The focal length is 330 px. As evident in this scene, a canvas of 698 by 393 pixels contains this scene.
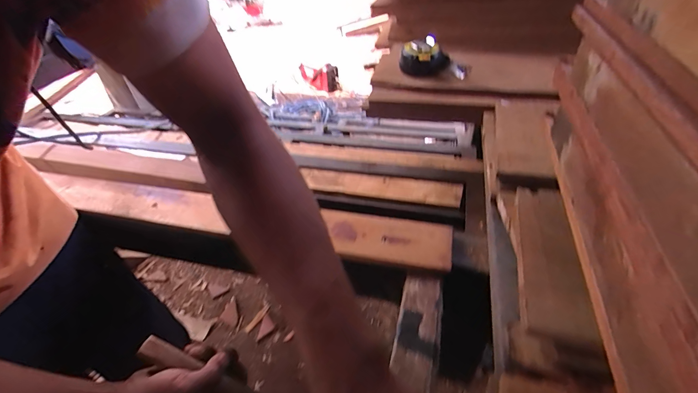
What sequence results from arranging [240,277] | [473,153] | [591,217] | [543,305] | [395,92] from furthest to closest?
1. [240,277]
2. [473,153]
3. [395,92]
4. [543,305]
5. [591,217]

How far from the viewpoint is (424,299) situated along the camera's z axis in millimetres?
341

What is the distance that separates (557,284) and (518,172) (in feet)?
0.511

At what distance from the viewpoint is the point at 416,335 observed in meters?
0.315

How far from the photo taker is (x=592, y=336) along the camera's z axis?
0.230m

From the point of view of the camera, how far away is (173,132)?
1.160 meters

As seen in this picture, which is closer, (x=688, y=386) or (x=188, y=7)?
(x=688, y=386)

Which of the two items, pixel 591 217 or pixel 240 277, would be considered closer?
pixel 591 217

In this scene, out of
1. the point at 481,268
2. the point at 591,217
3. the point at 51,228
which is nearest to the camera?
the point at 591,217

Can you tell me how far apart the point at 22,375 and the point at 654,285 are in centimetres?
51.2

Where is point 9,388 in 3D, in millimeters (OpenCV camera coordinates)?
(-317, 179, 306)

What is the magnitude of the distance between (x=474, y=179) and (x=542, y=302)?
0.395 metres

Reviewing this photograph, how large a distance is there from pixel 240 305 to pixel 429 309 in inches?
38.27

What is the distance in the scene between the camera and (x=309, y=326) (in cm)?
23.7

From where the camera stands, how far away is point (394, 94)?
0.573 m

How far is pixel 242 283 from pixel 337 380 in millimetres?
1058

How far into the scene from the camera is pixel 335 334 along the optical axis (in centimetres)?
23.7

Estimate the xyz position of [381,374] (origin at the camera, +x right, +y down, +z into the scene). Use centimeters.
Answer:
(2.3, 12.7, 23.5)

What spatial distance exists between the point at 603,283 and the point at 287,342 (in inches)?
39.30

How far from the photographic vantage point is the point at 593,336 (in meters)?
0.230

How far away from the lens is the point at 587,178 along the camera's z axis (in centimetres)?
23.7

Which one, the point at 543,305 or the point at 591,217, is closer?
the point at 591,217

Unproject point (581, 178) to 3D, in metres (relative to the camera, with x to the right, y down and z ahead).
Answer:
(0.175, -0.014, 0.248)
